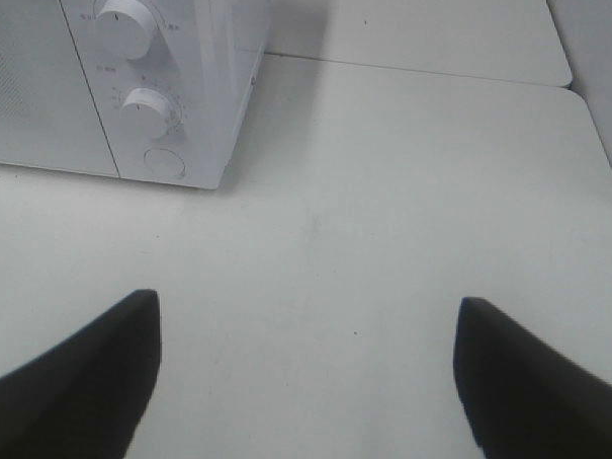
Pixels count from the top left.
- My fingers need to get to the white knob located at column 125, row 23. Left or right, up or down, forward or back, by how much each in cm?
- Move the gripper 11.4 cm left, 6.0 cm up and 24.1 cm forward.
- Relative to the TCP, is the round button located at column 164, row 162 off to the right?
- No.
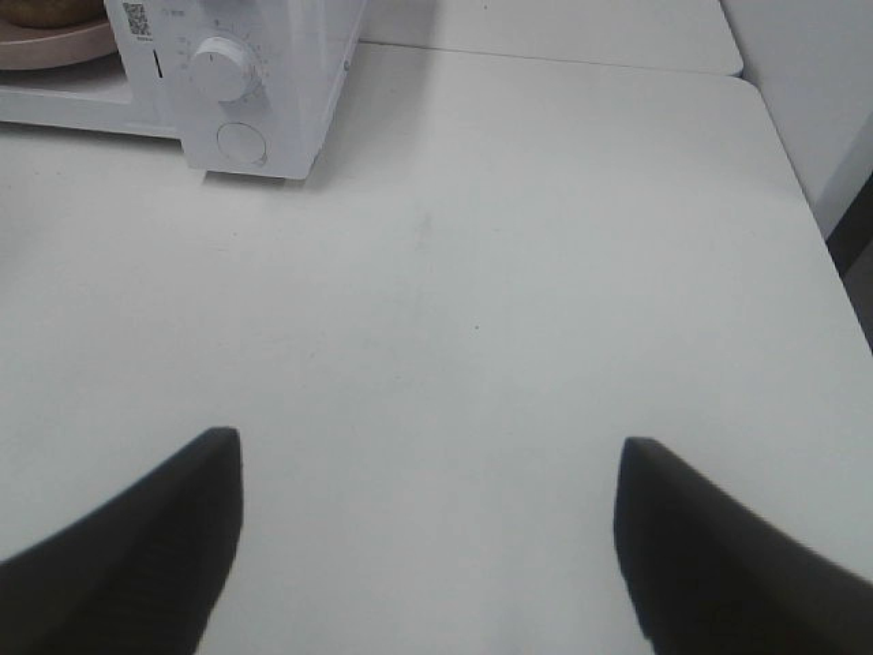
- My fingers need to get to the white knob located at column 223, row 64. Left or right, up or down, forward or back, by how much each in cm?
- Move the gripper 12.6 cm left, 5.8 cm up and 35.3 cm forward.
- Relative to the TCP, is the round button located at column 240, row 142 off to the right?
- No.
